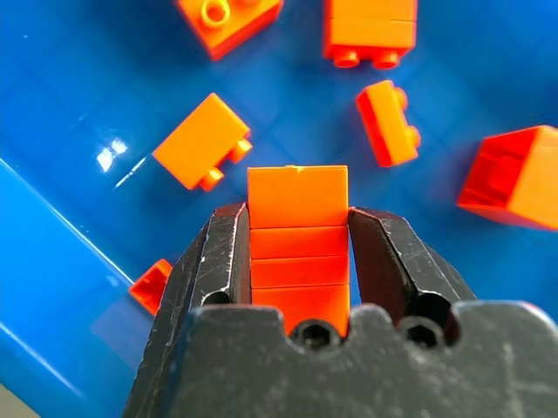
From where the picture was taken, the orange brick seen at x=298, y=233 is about 106 mm away.
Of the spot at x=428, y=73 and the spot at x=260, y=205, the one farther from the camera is the spot at x=428, y=73.
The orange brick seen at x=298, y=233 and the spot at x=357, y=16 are 79 mm apart.
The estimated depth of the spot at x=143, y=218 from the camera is 134 mm.
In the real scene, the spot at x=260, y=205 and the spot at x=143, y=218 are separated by 55 mm, point to point.
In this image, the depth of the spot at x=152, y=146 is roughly 134 mm.
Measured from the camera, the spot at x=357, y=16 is 119 mm away.
